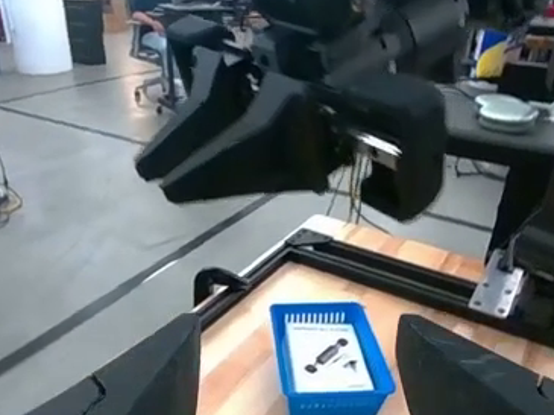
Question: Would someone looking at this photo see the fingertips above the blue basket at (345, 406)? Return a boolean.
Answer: True.

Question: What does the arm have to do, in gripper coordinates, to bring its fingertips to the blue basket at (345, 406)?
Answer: Right 7.8 cm, down 26.1 cm, forward 31.3 cm.

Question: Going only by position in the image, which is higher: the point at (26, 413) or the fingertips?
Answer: The fingertips.

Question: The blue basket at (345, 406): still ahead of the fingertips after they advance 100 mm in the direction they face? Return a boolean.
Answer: True

